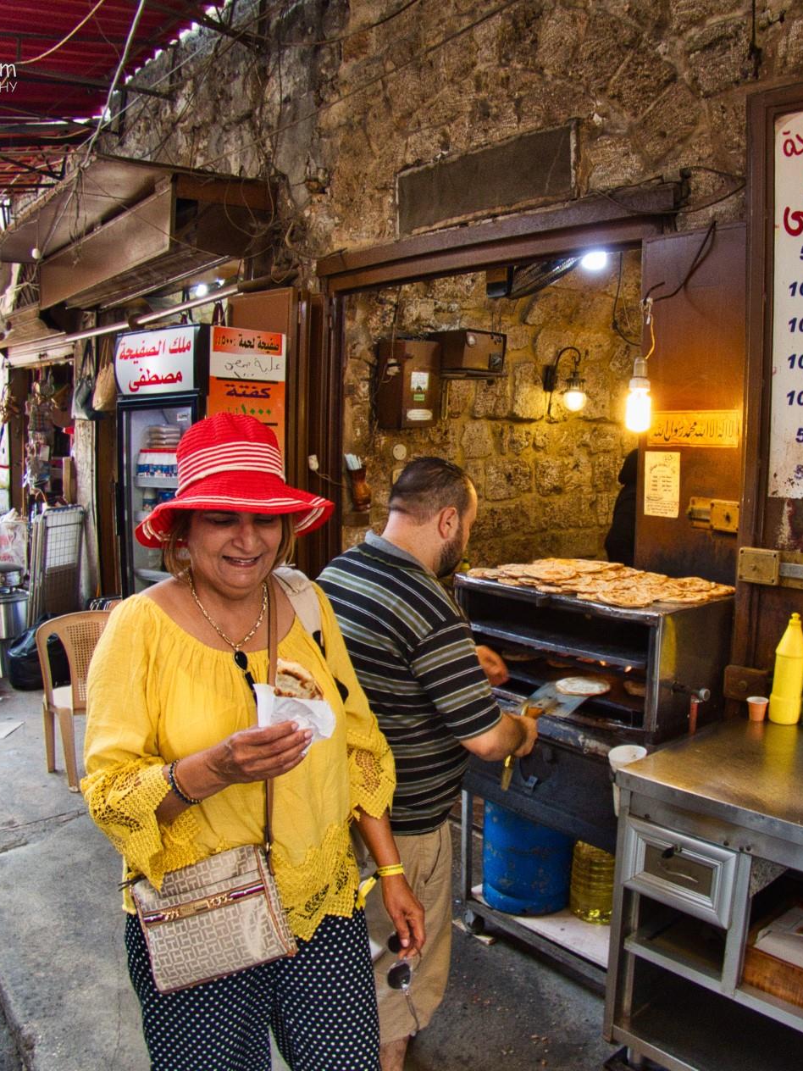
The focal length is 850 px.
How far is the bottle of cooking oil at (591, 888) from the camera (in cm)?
386.5
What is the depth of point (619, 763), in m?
3.006
